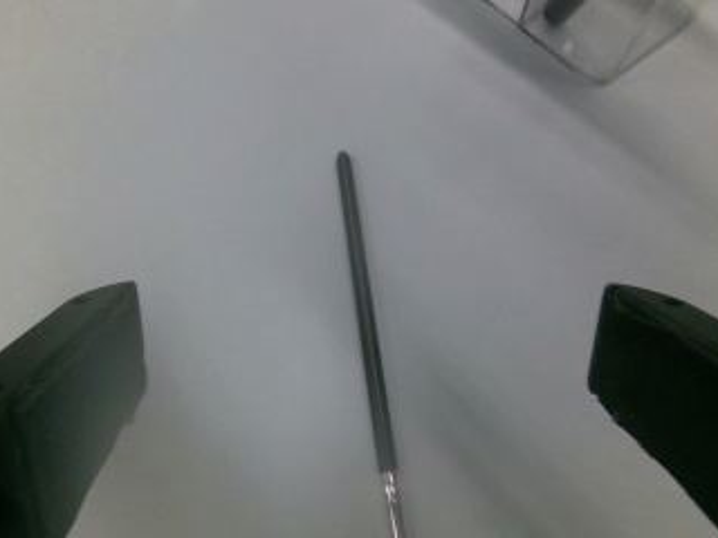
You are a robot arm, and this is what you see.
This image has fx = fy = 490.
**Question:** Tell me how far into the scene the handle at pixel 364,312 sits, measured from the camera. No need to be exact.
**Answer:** It's about 16 centimetres away.

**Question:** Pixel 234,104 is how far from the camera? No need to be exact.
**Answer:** About 20 centimetres from the camera.

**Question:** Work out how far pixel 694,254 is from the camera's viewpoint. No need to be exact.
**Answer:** I'd say 17 centimetres.

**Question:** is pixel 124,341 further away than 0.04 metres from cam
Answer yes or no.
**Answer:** yes

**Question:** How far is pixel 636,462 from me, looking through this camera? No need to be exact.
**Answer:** That's 15 centimetres.

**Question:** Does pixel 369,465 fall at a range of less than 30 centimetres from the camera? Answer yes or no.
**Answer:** yes

